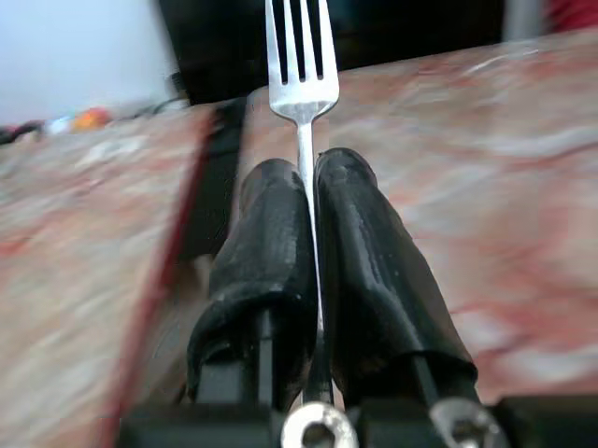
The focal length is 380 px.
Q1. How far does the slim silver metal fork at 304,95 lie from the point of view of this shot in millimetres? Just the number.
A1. 119

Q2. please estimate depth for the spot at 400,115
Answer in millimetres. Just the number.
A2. 513

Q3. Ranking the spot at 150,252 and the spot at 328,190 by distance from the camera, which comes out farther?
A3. spot at 150,252

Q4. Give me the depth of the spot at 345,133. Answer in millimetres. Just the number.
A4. 487

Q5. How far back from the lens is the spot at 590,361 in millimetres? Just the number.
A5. 180

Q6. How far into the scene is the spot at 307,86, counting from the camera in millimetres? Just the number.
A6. 119

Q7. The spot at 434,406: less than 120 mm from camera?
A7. yes

